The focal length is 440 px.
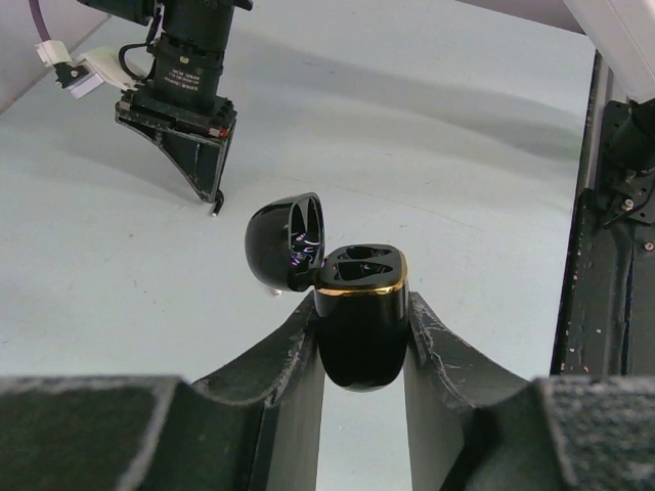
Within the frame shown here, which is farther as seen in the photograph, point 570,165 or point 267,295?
point 570,165

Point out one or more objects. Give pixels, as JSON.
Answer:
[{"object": "black charging case", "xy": [361, 343]}]

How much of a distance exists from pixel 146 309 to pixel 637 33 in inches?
20.80

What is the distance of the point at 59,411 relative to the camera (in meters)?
0.035

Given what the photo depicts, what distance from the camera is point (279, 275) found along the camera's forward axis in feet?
0.338

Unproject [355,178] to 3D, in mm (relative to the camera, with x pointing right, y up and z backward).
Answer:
(35, 80, -527)

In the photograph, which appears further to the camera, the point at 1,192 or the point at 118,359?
the point at 1,192

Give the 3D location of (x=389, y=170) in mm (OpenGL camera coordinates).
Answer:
(77, 92, -533)

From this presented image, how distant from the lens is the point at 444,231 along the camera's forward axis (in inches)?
19.20

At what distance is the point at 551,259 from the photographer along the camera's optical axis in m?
0.466

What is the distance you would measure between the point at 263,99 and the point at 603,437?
613mm

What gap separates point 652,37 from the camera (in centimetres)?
36.9

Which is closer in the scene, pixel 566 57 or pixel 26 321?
pixel 26 321

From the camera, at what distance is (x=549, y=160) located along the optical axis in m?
0.537

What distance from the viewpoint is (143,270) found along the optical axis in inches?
18.61

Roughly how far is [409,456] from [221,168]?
459 mm

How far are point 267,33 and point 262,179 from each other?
278 millimetres

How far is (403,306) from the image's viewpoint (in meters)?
0.105
